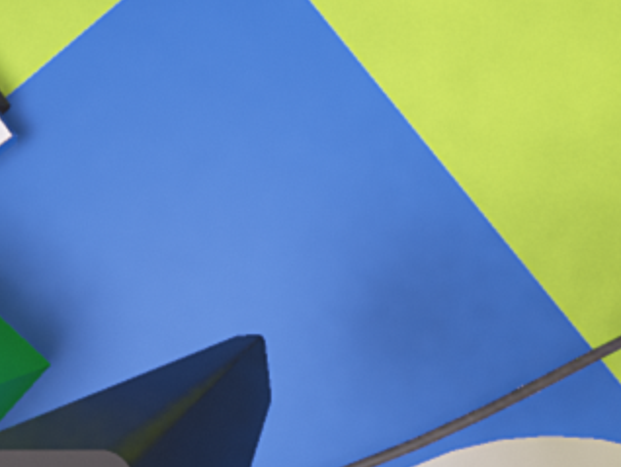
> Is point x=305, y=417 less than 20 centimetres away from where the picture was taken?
Yes.
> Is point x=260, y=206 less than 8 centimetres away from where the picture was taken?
No.
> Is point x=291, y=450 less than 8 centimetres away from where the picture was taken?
No.
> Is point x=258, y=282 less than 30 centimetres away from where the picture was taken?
Yes.
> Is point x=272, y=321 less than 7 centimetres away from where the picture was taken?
No.
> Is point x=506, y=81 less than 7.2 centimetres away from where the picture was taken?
No.
